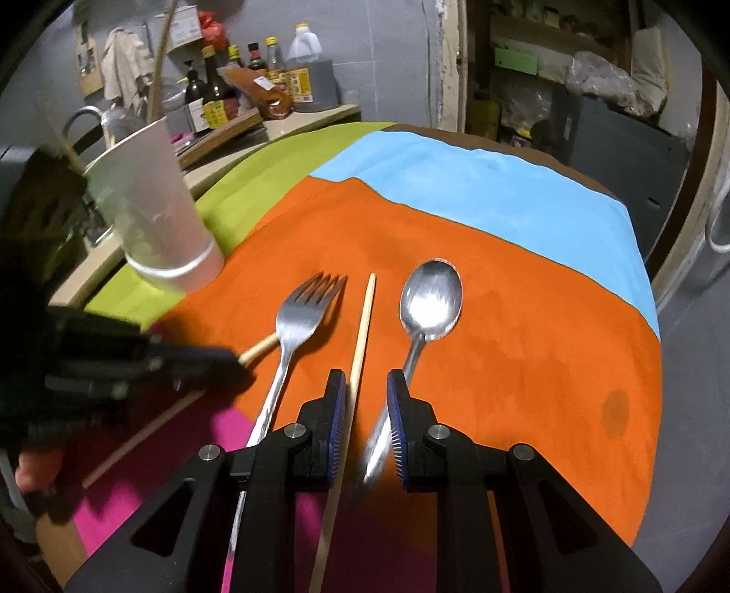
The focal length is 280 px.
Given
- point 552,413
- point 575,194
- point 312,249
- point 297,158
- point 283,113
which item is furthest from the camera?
point 283,113

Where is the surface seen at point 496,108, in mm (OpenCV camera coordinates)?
(720, -1057, 1106)

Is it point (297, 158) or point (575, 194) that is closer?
point (575, 194)

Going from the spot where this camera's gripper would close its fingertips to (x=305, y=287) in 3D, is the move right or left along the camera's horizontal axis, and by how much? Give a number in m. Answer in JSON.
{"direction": "left", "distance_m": 0.034}

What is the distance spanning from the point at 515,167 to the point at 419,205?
151mm

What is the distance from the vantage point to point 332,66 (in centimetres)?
51.5

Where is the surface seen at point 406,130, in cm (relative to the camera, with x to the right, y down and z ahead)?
(6.1, -23.9, 32.9)

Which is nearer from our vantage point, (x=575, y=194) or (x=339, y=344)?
(x=339, y=344)

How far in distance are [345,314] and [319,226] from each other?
85 millimetres

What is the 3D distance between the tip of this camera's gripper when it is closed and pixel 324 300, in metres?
0.05

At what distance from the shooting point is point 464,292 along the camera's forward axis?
6.36 inches

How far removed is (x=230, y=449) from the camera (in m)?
0.11

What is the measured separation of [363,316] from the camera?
6.13 inches

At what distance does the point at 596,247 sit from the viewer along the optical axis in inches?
6.65

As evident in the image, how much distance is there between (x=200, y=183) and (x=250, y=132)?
0.616 feet

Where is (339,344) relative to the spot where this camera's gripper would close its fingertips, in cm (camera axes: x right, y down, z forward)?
(-1.3, -1.5, 1.9)

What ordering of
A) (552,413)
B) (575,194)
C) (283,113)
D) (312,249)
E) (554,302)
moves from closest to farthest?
(552,413)
(554,302)
(312,249)
(575,194)
(283,113)

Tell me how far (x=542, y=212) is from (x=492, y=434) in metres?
0.20

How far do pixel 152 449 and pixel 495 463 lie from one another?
0.17m

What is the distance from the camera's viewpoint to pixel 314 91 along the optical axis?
507mm

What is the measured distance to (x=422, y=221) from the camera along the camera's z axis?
205 millimetres

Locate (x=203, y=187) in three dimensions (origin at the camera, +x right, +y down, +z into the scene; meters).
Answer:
(-0.234, -0.172, 0.339)

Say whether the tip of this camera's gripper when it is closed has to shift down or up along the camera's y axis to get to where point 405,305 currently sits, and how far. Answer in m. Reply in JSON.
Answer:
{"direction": "up", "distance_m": 0.036}

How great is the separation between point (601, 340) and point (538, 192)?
165mm

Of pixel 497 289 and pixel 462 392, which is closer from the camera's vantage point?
pixel 462 392

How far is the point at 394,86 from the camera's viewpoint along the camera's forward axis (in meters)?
0.51

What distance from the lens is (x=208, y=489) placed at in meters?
0.05
